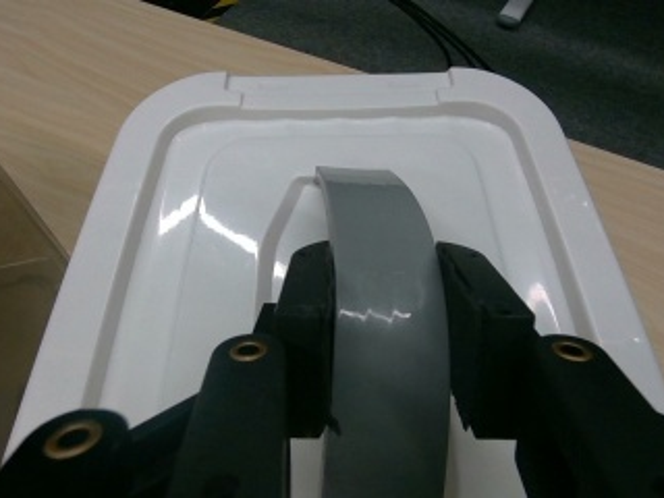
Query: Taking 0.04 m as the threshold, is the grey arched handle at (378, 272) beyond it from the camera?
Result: yes
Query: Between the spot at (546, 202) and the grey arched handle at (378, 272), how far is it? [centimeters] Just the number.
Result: 12.6
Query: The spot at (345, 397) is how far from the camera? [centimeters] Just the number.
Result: 8.3
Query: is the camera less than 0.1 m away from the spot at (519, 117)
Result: no
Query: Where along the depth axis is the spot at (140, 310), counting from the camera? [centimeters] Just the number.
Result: 17.7
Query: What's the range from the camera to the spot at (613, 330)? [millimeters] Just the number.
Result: 155
